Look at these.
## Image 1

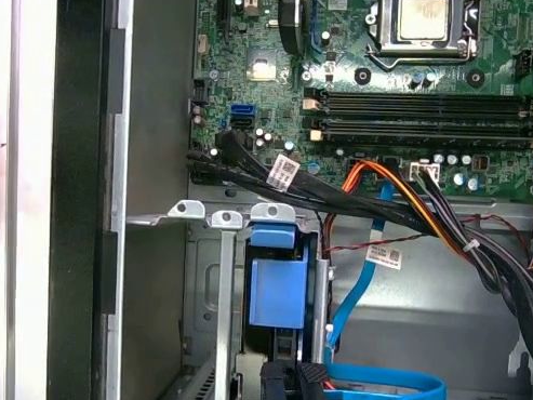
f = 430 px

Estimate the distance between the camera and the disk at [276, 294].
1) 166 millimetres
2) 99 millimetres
1)
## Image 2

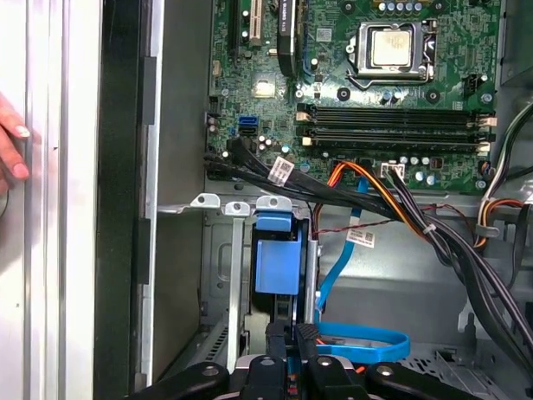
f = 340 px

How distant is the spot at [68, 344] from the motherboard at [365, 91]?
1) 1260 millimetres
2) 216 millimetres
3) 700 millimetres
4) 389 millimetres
4)
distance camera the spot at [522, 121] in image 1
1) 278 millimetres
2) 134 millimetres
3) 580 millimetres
1)
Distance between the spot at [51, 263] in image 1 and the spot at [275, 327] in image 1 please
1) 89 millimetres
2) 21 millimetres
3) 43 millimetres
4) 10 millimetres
1)
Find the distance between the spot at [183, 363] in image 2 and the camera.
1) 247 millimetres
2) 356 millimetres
1)
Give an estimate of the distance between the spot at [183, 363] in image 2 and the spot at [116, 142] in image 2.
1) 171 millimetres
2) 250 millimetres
1)
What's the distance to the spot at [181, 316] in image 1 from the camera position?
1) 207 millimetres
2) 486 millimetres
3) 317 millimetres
3)
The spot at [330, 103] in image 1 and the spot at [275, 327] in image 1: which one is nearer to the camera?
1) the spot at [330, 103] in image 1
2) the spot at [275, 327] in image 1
2)
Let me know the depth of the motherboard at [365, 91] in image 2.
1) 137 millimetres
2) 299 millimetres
2)
